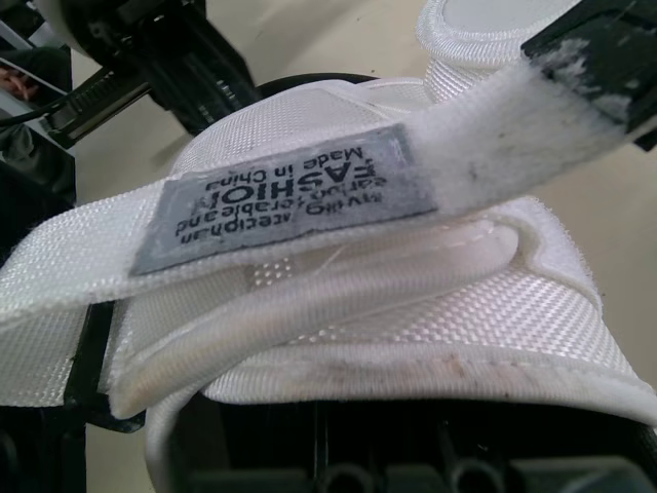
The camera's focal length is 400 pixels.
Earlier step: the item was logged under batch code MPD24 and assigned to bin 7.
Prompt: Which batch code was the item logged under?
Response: MPD24

Prompt: Say how far the point at <204, 198> is from the labelled strap at <286, 190>. Report lengths in centimeters. Answer in a sentence.
Response: The straight-line distance between the point at <204, 198> and the labelled strap at <286, 190> is 1.4 cm.

Prompt: Calculate the distance from the point at <406, 249> to the point at <634, 205>. Report lengths in centimeters. Answer in a sentence.
Response: Measured in 3D, the distance from the point at <406, 249> to the point at <634, 205> is 10.1 cm.

Prompt: Distance between the point at <457, 109> and the point at <180, 403> please
Report lengths in centimeters. Answer in a sentence.
Response: The distance of the point at <457, 109> from the point at <180, 403> is about 6.4 cm.

Prompt: Camera distance of the labelled strap at <286, 190>? Report lengths in centimeters. Answer in a sentence.
Response: The camera is separated from the labelled strap at <286, 190> by 6.0 cm.

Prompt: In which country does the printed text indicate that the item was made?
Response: China

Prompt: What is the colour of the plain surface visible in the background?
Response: Beige

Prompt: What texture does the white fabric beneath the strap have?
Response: A woven, mesh-like texture

